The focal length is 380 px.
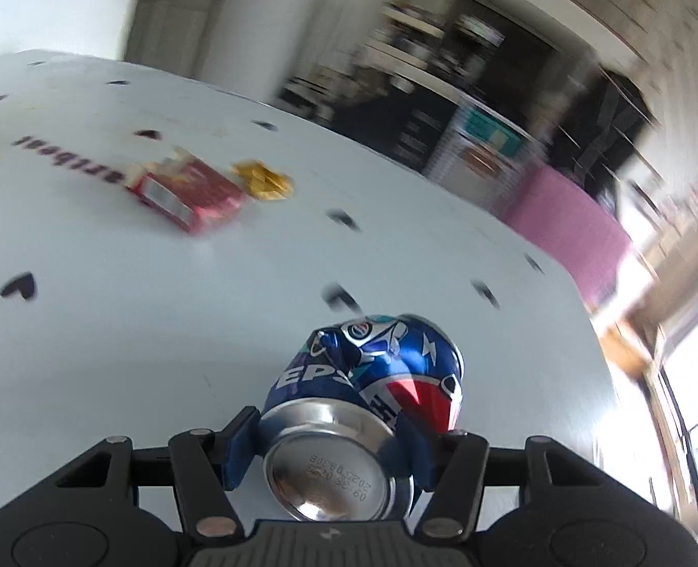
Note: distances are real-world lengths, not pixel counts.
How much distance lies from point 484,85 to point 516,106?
0.779 feet

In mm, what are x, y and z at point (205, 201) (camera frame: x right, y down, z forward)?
(-104, -62, 263)

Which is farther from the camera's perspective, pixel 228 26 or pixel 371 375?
pixel 228 26

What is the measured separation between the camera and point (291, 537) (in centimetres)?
5.5

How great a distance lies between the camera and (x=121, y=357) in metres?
0.17

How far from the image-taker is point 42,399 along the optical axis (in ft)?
0.44

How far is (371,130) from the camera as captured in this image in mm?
1999

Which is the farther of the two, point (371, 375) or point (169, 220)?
point (169, 220)

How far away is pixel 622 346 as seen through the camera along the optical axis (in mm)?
2166

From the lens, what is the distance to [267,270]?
26.7 cm

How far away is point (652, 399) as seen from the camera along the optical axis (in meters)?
2.14

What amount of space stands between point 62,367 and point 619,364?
301.8cm

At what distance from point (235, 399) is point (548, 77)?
250.3cm

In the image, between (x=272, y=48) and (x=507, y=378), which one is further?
(x=272, y=48)

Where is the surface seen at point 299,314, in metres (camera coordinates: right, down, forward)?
(-0.033, 0.020, 0.248)

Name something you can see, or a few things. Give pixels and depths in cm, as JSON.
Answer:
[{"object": "pale worktop", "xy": [125, 362], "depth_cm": 17.0}]

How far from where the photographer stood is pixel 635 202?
1699 mm

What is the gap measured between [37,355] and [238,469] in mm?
140
